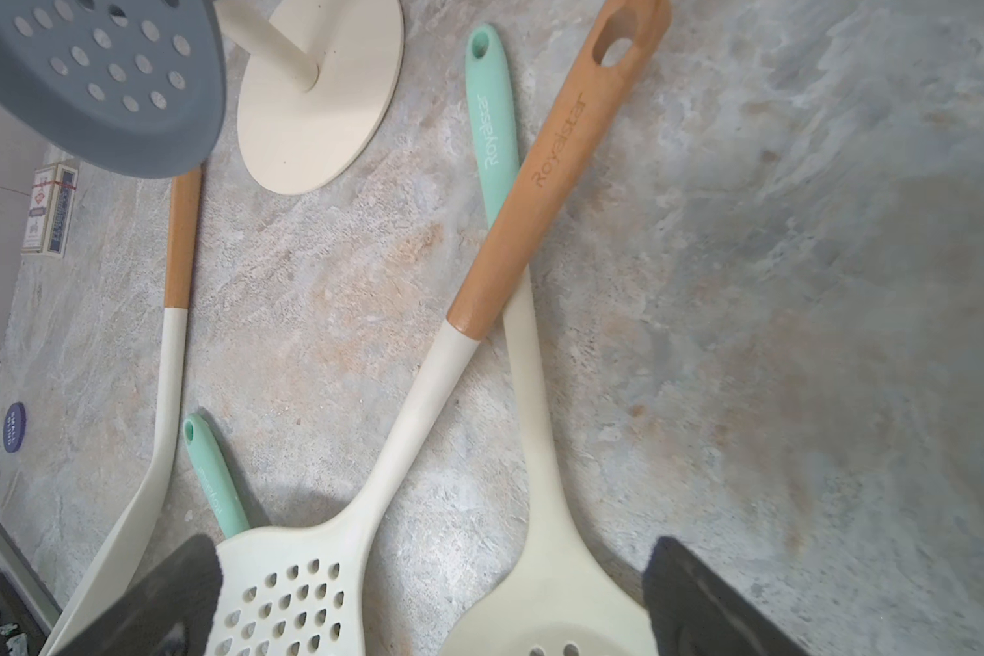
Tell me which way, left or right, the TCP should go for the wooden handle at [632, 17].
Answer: Right, as far as I can tell.
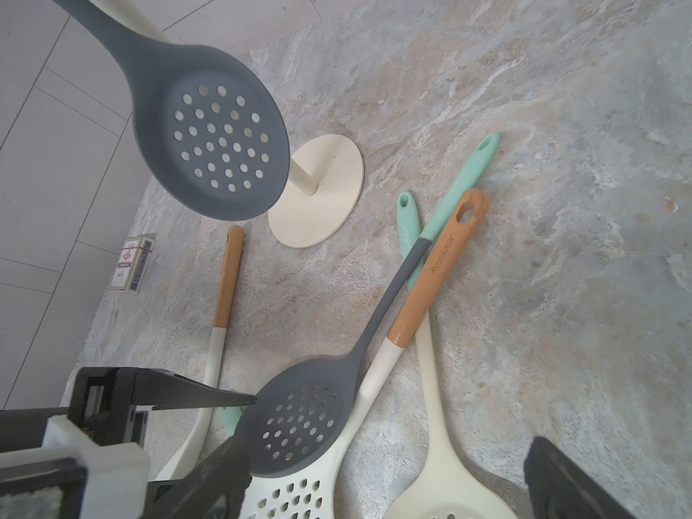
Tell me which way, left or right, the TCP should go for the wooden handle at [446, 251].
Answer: Right, as far as I can tell.
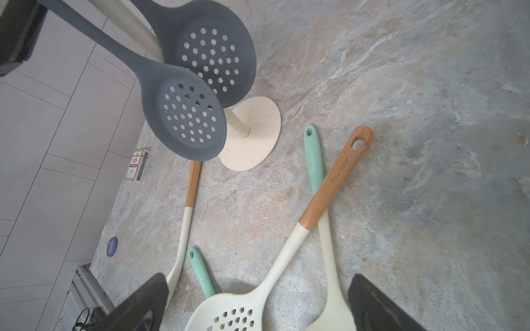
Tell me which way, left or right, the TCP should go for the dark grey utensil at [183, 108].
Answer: Left, as far as I can tell.
